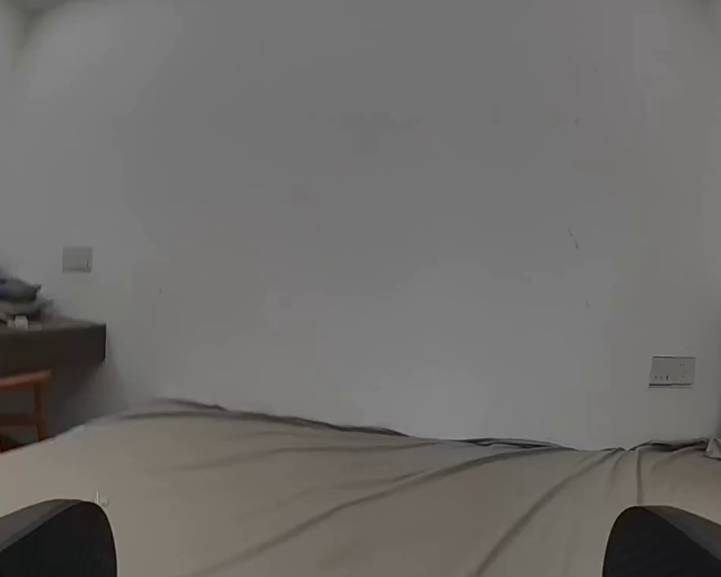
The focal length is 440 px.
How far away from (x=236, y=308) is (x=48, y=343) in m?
0.659

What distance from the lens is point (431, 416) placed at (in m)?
1.294

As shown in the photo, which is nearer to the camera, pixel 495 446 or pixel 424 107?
pixel 495 446

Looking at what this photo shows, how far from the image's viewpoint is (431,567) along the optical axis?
590mm

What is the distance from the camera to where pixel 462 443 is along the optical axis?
4.028ft

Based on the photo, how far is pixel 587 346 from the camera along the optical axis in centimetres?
121.5

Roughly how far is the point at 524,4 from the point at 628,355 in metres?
1.233

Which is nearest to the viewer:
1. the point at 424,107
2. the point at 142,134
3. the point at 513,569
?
the point at 513,569

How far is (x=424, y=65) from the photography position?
1308 mm

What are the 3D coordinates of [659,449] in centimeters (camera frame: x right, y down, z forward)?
(96.0, 51.1, 112.4)

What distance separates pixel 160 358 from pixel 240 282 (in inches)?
16.55

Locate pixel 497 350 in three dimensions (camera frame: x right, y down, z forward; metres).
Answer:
(0.413, 0.187, 1.263)

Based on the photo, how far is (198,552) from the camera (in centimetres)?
57.2

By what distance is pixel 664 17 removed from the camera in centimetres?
115.4

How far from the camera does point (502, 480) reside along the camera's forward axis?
949 millimetres

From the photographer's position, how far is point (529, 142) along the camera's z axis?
125.2 cm

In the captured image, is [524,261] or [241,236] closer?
[524,261]

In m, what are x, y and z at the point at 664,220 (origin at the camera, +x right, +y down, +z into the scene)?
(0.971, -0.224, 1.170)

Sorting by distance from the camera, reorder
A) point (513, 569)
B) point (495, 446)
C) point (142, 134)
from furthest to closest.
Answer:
point (142, 134) → point (495, 446) → point (513, 569)

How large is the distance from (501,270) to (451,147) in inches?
16.21

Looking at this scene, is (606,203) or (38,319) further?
(38,319)

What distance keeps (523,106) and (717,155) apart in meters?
0.728

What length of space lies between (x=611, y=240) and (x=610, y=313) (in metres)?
0.224
